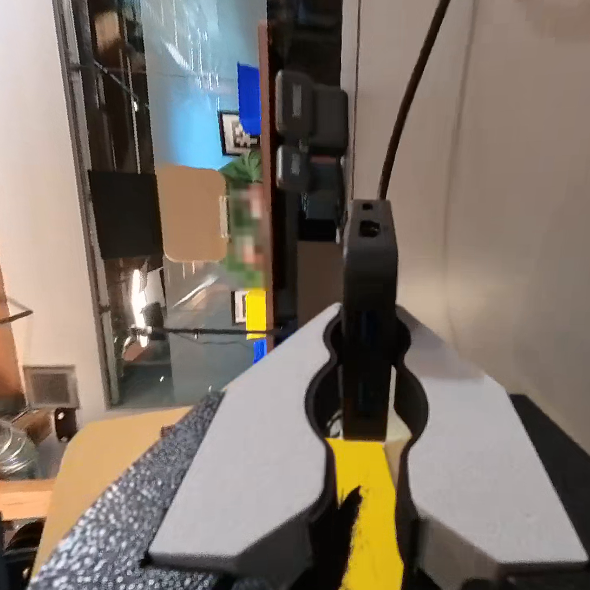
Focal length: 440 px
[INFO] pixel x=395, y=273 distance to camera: 10 cm
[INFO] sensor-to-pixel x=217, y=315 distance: 422 cm
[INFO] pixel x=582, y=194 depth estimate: 11 cm
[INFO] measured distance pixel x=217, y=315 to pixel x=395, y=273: 418 cm
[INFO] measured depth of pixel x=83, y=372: 414 cm
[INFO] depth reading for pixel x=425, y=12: 26 cm
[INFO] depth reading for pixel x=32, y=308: 405 cm
